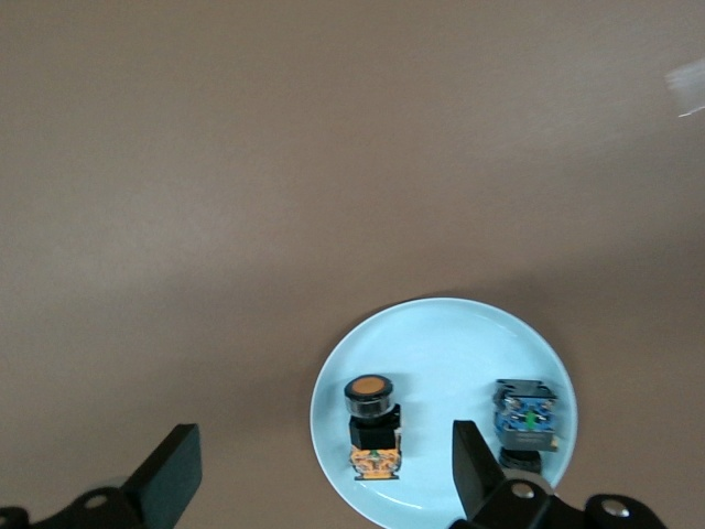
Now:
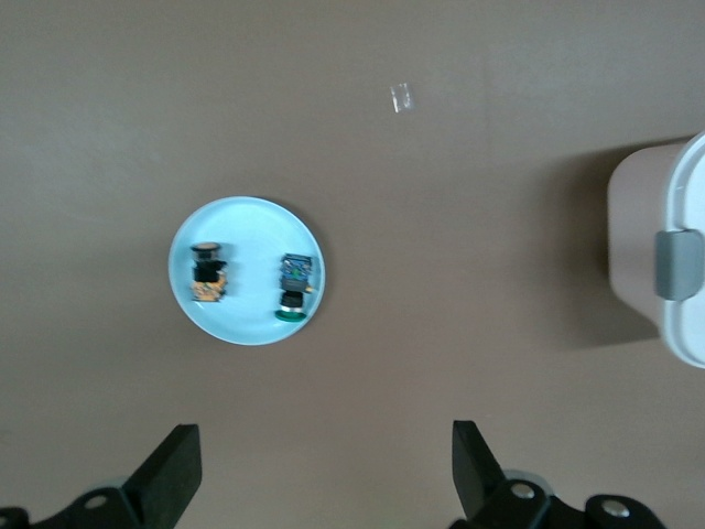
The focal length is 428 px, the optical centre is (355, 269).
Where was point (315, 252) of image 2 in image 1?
[552, 374]
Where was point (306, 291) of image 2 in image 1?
[550, 447]
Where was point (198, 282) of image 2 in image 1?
[362, 450]
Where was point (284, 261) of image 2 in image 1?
[507, 400]
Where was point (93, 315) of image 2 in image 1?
[193, 501]
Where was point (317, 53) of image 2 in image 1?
[533, 38]
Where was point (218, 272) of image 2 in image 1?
[395, 432]
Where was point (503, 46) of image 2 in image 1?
out of view
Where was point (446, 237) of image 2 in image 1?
out of view
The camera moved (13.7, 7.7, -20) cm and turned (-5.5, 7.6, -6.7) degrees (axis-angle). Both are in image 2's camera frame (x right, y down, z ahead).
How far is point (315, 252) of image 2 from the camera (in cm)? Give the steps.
Same point in image 1: (552, 374)
Lens distortion: small
Without the rotation = (552, 374) rotated by (5.5, -7.6, 6.7) degrees = (474, 345)
Shift in x = 474 - 315 = 159 px
Pixels from centre = 474 - 355 = 119 px
Depth = (focal length * move right - pixels from centre * move ahead) / shift = (428 * 13.7 - 119 * (-20)) / 159 = (5863.6 - (-2380)) / 159 = 8243.6 / 159 = 51.8 cm
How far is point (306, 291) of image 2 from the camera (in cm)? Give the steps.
Same point in image 1: (550, 447)
Lens distortion: small
Without the rotation = (550, 447) rotated by (5.5, -7.6, 6.7) degrees = (462, 410)
Shift in x = 462 - 306 = 156 px
Pixels from centre = 462 - 355 = 107 px
Depth = (focal length * move right - pixels from centre * move ahead) / shift = (428 * 13.7 - 107 * (-20)) / 156 = (5863.6 - (-2140)) / 156 = 8003.6 / 156 = 51.3 cm
